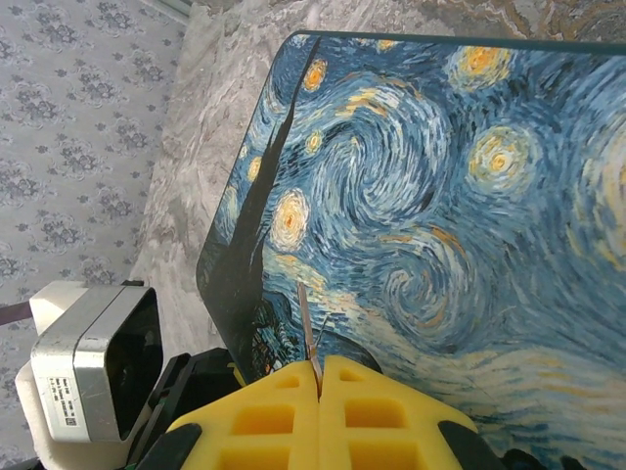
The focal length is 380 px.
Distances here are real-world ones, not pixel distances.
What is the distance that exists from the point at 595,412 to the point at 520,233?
32mm

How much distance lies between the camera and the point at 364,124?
0.11 metres

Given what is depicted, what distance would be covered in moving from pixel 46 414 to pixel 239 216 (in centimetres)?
9.5

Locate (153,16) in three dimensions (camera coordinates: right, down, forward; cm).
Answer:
(-26.9, -36.5, 63.0)

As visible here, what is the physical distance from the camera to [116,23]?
1.962ft

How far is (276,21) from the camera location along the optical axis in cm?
35.1

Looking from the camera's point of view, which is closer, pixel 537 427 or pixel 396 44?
pixel 537 427

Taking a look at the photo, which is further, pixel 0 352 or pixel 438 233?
pixel 0 352

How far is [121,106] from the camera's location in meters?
0.61

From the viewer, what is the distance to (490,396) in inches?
2.93

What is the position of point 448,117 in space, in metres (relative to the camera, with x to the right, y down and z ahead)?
(0.033, -0.029, 0.092)

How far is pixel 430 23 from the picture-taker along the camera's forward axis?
0.668 feet

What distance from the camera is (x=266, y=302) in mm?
139

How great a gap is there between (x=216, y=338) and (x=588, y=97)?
1.011ft

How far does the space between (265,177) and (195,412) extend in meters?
0.10

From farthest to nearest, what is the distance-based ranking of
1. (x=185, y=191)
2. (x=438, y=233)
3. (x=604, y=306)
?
(x=185, y=191) → (x=438, y=233) → (x=604, y=306)

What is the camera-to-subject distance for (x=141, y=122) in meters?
0.63

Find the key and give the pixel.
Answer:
[308, 324]
